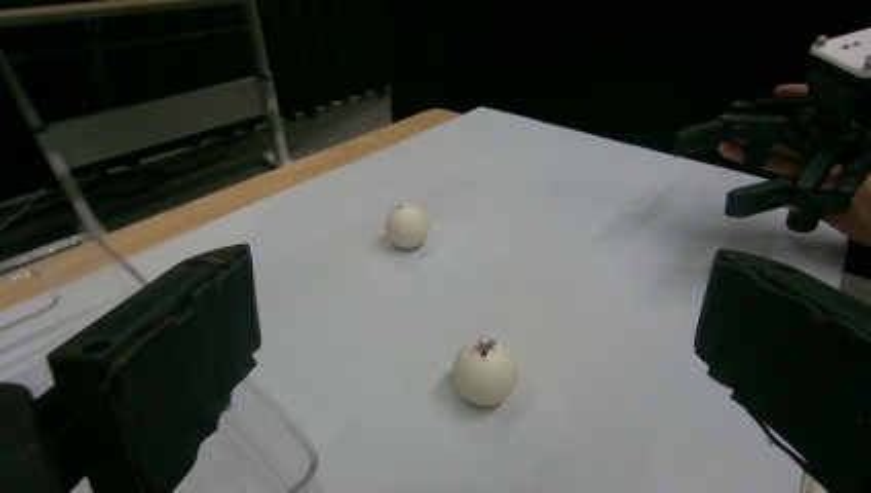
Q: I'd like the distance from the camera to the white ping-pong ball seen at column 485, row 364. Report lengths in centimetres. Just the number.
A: 26.1
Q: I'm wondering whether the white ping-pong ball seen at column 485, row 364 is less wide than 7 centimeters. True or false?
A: True
